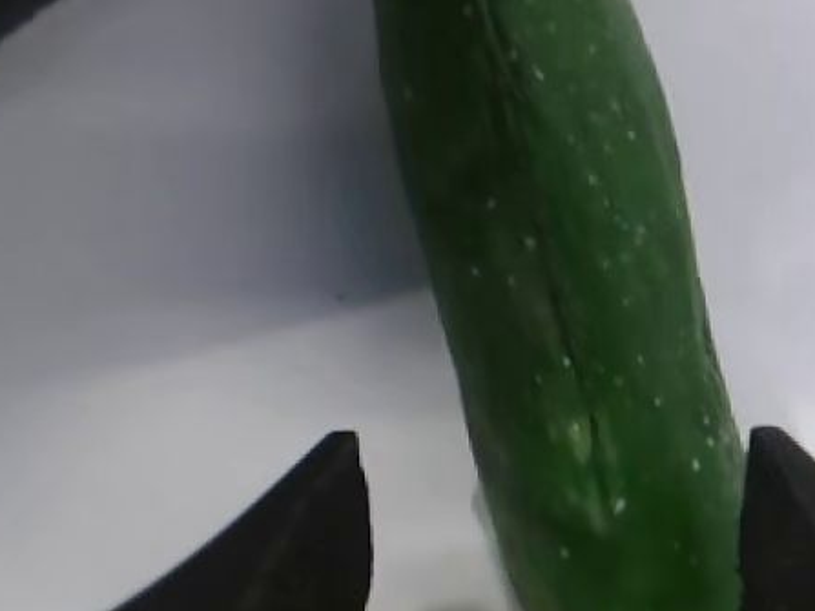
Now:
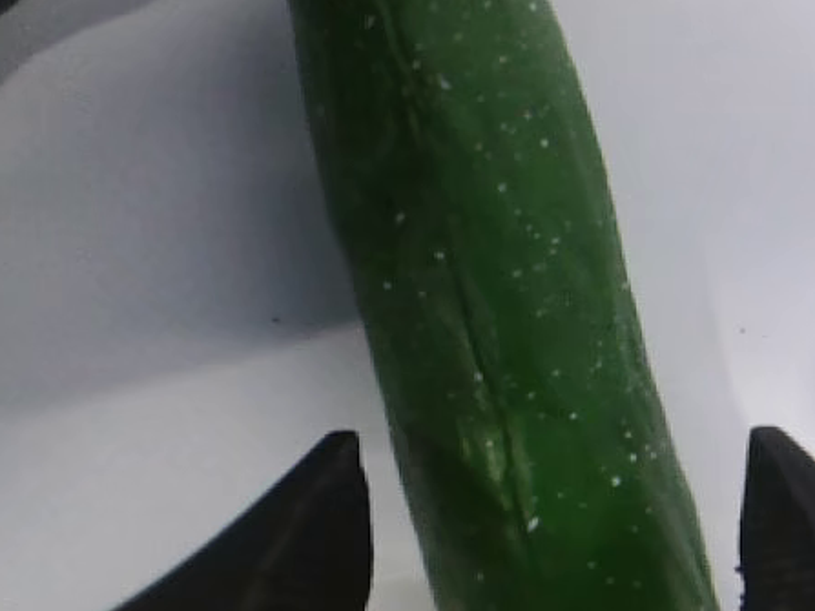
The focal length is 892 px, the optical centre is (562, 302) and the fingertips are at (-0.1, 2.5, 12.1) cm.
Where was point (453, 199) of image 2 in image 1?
[544, 188]
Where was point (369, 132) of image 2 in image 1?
[461, 118]
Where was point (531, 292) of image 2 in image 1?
[618, 281]
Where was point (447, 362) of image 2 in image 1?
[534, 346]
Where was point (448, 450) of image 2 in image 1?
[532, 431]
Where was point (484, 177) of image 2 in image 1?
[575, 167]
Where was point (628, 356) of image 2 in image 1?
[702, 344]
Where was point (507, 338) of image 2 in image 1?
[595, 325]
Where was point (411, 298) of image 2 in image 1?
[499, 284]
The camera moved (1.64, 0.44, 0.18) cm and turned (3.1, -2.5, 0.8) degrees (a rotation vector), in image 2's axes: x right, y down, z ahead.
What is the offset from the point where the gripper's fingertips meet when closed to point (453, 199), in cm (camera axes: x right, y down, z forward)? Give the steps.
In image 1: (544, 188)
Lens distortion: small
Without the rotation = (544, 188) rotated by (-3.1, 2.5, -0.8) degrees = (582, 237)
Disparity in x = 582 − 453 = 129 px
Pixels from centre = 582 − 562 = 20 px
Depth = (focal length × move right − pixels from centre × move ahead) / disparity = (892 × 1.64 − 20 × 0.18) / 129 = (1462.88 − 3.6) / 129 = 1459.28 / 129 = 11.3 cm
Right of the camera = (x − centre x) × depth / focal length = (453 − 562) × 11.3 / 892 = -1.4 cm
Down from the camera = (y − centre y) × depth / focal length = (199 − 302) × 11.3 / 892 = -1.3 cm
From the fingertips = (right, down, depth) − fingertips = (-1.4, -1.3, 11.3) − (-0.1, 2.5, 12.1) = (-1.3, -3.8, -0.8) cm
Would closing now pinch that exact spot? no
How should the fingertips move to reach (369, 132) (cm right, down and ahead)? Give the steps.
In image 1: (461, 118)
Lens distortion: small
Without the rotation = (461, 118) rotated by (-3.1, 2.5, -0.8) degrees = (499, 170)
Disparity in x = 499 − 369 = 130 px
Pixels from centre = 499 − 562 = -63 px
Depth = (focal length × move right − pixels from centre × move ahead) / disparity = (892 × 1.64 − (-63) × 0.18) / 130 = (1462.88 − (-11.34)) / 130 = 1474.22 / 130 = 11.3 cm
Right of the camera = (x − centre x) × depth / focal length = (369 − 562) × 11.3 / 892 = -2.4 cm
Down from the camera = (y − centre y) × depth / focal length = (132 − 302) × 11.3 / 892 = -2.2 cm
From the fingertips = (right, down, depth) − fingertips = (-2.4, -2.2, 11.3) − (-0.1, 2.5, 12.1) = (-2.3, -4.7, -0.8) cm
Would closing now pinch that exact spot? no
